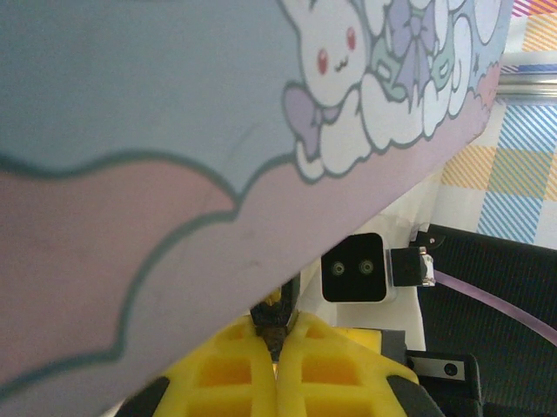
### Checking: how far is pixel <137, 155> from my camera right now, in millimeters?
Maybe 40 mm.

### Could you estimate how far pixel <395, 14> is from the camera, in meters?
It's roughly 0.068 m from the lens.

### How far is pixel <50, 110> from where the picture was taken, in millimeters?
That's 33 mm.

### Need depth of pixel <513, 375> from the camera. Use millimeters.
I'd say 404 mm.

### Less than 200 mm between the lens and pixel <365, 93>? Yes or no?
Yes.

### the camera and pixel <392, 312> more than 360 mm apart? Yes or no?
No.

